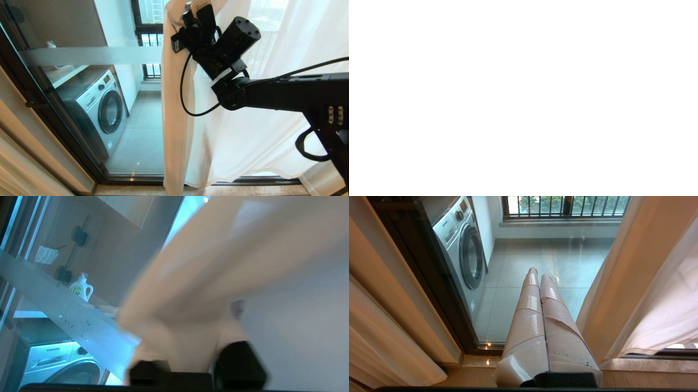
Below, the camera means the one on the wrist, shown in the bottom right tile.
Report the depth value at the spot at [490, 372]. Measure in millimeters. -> 1135 millimeters
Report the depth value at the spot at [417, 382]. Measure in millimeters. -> 949 millimeters
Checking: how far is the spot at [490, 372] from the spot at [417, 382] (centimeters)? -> 40.7 centimeters
